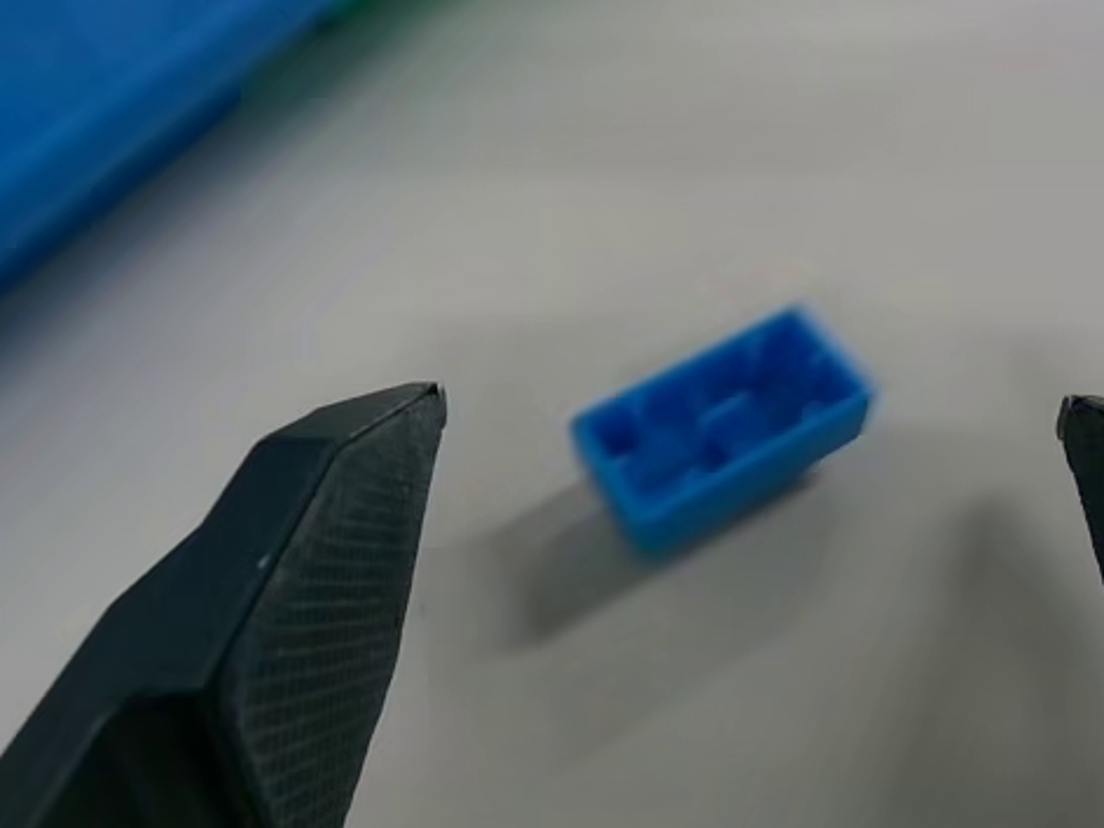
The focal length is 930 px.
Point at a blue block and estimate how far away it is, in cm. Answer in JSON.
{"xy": [721, 424], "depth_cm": 11.2}
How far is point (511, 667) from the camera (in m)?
0.104
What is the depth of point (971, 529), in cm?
11.0
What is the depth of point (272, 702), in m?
0.061
